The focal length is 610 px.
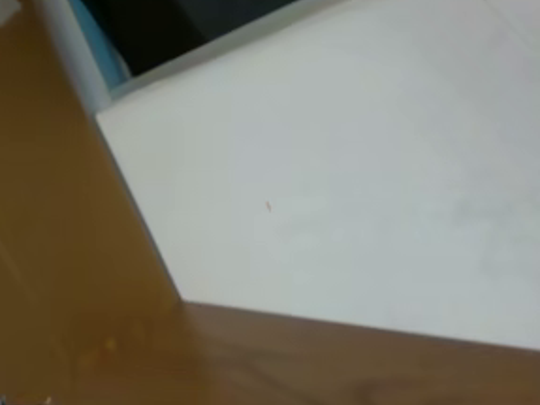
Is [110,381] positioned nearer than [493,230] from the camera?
No

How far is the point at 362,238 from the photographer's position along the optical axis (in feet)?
2.20

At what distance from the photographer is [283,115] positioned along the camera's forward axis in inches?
26.67

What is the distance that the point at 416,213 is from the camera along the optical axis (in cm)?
59.7

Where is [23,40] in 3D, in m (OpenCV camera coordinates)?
(-0.378, -0.249, 0.952)

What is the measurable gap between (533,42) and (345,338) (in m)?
0.41

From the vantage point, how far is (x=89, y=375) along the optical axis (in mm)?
919

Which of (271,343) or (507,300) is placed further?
(271,343)

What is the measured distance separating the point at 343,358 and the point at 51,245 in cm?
50.8

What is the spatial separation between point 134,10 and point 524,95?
2.225 ft

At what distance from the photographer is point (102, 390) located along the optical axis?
2.792 ft

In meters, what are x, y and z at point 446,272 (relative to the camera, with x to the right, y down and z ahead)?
(0.176, 0.069, 0.601)

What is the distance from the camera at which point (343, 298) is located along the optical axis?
74.1cm

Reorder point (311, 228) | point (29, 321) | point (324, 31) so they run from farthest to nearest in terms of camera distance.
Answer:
1. point (29, 321)
2. point (311, 228)
3. point (324, 31)

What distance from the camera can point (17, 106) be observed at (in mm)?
937

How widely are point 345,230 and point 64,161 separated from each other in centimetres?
50.9

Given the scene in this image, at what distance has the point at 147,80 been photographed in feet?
2.95

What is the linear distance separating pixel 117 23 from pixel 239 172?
388 mm

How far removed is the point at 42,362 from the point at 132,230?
249 millimetres

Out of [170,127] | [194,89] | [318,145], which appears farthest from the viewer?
[170,127]

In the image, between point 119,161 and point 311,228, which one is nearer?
point 311,228

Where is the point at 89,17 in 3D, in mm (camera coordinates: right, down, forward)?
(-293, -300, 1007)

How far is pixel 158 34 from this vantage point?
937 millimetres
